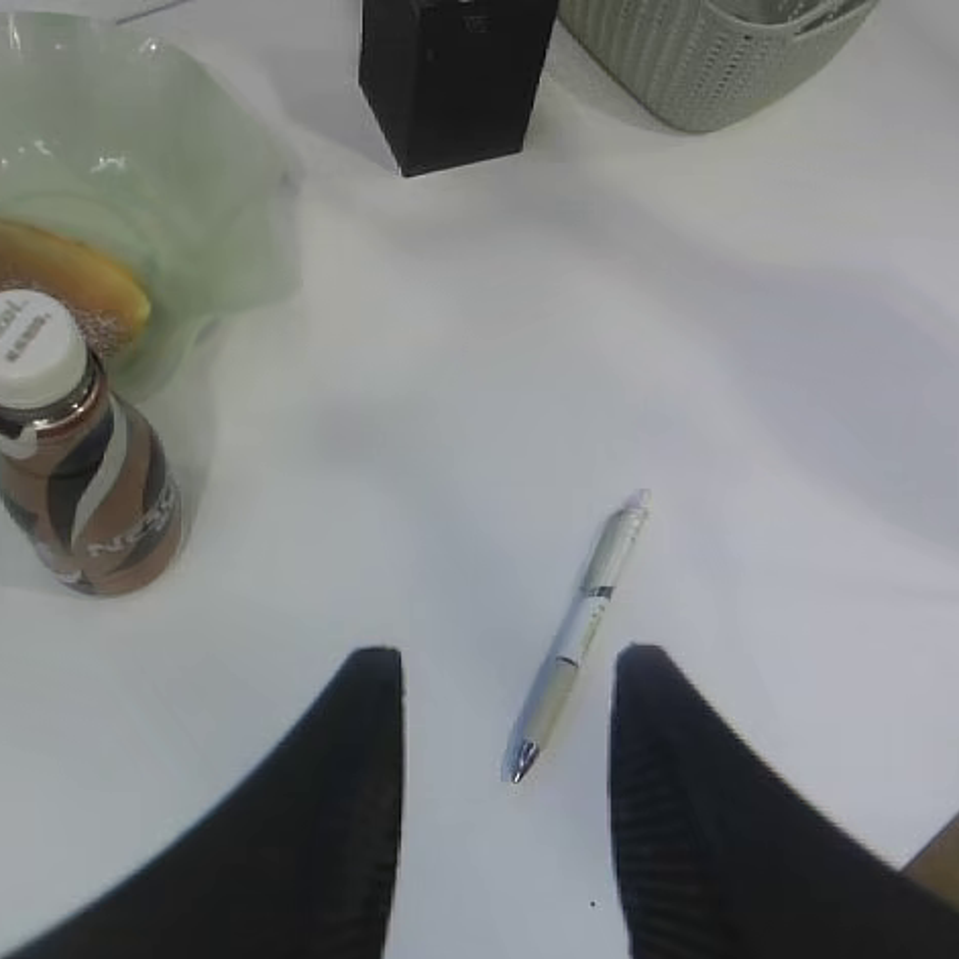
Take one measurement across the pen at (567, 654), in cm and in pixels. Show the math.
Physical span ≈ 14.8 cm
Edge pixels: (513, 778), (640, 491)
Span in pixels = √((640 − 513)² + (778 − 491)²) = 314 px
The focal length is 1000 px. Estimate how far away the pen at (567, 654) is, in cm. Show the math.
Distance from the camera = focal length × physical span ÷ span in pixels = 1000 × 14.8 ÷ 314 = 47.1 cm
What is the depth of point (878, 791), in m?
0.442
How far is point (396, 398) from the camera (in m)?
0.485
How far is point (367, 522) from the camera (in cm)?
45.6
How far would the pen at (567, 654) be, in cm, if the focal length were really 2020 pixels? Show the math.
Distance from the camera = focal length × physical span ÷ span in pixels = 2020 × 14.8 ÷ 314 = 95.2 cm
